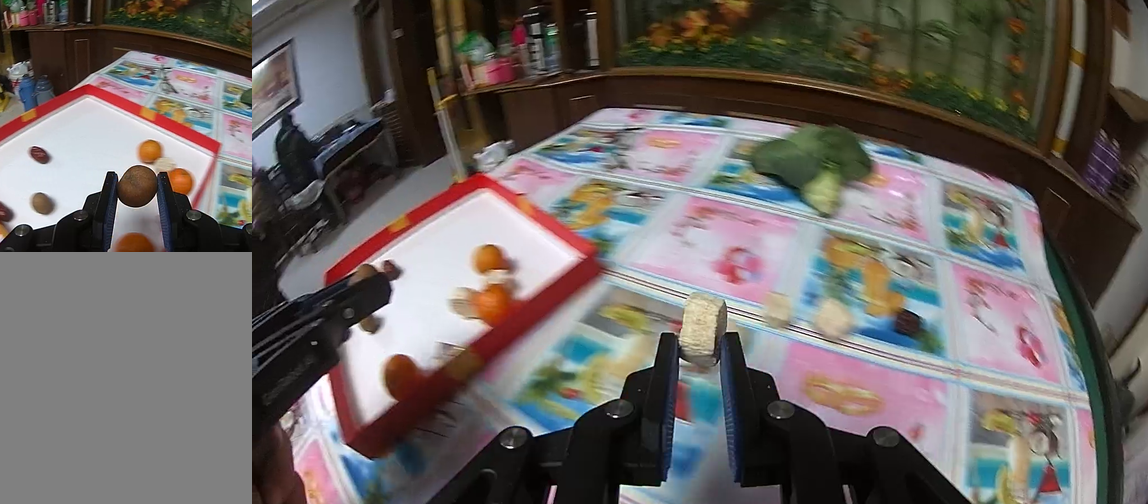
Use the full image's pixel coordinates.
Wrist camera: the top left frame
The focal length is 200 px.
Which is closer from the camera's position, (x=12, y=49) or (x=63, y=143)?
(x=63, y=143)

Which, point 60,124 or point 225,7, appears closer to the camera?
point 60,124

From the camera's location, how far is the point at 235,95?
429mm

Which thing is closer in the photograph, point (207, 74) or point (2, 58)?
point (207, 74)

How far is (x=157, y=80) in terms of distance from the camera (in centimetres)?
46.9

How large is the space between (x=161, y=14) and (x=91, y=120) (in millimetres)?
1104

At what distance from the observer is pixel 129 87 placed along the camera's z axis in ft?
1.403

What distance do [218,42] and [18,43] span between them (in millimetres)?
1761

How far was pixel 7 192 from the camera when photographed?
0.625 feet

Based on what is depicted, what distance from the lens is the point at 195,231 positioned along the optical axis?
68 millimetres

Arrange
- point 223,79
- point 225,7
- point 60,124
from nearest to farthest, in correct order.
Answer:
point 60,124, point 223,79, point 225,7

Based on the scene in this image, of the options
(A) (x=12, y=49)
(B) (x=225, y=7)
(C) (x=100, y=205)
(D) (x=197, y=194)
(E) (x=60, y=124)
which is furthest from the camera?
(A) (x=12, y=49)

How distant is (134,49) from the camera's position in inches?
49.99

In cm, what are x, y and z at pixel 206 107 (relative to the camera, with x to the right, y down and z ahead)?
(16.3, -3.7, 38.1)

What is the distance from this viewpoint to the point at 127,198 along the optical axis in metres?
0.107

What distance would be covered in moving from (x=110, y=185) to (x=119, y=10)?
55.75 inches

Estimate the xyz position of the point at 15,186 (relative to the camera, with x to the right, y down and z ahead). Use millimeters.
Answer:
(-129, 70, 198)

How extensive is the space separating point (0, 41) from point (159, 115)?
6.905 ft

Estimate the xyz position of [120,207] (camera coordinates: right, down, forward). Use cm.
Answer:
(-0.7, 8.5, 19.5)

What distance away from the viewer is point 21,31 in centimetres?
158.9

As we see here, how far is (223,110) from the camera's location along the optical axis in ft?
1.244

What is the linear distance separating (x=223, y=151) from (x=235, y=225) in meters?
0.129

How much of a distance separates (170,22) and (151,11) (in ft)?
0.471
